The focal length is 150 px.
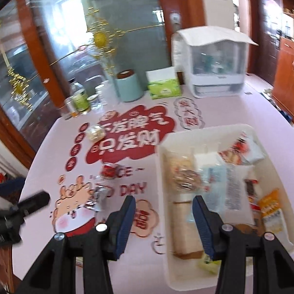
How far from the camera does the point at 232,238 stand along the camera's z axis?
2.22 inches

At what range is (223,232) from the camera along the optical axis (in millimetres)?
62

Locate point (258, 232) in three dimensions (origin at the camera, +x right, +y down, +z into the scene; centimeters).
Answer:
(19.9, 15.2, 17.8)

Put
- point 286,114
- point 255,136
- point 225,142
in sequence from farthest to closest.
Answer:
point 286,114 → point 225,142 → point 255,136

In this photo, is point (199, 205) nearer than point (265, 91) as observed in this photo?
Yes

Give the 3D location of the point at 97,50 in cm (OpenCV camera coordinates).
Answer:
(-24.8, -46.5, 57.2)

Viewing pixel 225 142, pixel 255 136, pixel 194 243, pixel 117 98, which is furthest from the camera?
pixel 117 98

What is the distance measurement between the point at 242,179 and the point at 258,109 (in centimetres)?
40.2

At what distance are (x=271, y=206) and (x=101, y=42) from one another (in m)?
0.829

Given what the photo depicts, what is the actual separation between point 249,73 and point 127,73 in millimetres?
3109

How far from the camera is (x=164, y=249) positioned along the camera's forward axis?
7.09 inches

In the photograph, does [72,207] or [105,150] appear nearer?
[72,207]

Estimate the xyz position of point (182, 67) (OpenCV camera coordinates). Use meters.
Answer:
(0.147, -0.355, 0.578)

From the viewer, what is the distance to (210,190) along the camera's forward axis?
0.269 m

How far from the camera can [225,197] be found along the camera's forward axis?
23.2 cm

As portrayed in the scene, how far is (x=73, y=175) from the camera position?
44.4cm

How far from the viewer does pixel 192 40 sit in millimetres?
384

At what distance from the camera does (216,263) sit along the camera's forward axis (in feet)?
0.570

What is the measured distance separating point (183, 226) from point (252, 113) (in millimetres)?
480

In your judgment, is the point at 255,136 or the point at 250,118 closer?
the point at 255,136

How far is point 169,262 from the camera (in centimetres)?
17.3

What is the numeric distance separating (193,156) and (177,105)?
0.267 metres

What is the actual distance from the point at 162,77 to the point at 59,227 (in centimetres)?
67.7
